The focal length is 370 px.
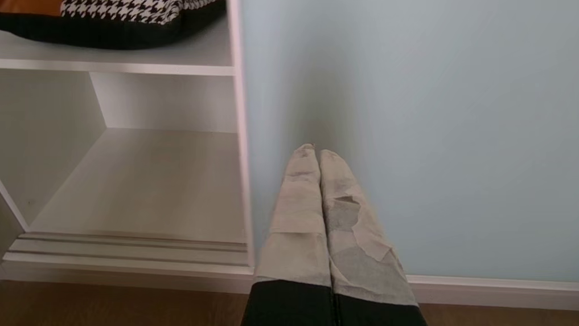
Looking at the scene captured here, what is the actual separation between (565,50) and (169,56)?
587mm

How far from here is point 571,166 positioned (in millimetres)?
592

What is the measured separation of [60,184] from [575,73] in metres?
1.157

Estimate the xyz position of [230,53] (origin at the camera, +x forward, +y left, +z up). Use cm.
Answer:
(63.1, 10.2, 18.8)

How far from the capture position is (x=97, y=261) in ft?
2.685

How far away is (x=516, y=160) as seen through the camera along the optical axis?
0.592 m

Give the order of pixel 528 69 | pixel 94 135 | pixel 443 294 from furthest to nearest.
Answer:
pixel 94 135, pixel 443 294, pixel 528 69

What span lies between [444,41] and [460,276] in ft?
1.732

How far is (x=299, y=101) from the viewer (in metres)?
0.549

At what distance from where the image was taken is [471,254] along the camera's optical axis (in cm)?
73.5

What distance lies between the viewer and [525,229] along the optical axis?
685 millimetres

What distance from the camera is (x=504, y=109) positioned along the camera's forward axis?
21.22 inches

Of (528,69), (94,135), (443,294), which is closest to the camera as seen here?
(528,69)

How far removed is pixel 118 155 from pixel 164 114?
0.194m

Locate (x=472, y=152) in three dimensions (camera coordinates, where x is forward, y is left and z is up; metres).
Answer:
(0.588, -0.291, 0.017)

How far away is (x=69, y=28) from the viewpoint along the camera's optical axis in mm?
622

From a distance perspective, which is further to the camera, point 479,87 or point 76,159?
point 76,159

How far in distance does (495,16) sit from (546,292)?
63.8 cm

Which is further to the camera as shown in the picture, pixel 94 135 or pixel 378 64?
pixel 94 135

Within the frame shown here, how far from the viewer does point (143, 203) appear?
3.133 ft

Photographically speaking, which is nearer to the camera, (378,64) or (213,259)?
(378,64)

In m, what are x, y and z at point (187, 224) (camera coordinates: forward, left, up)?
(0.894, 0.253, -0.152)

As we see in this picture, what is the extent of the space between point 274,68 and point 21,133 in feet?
2.286
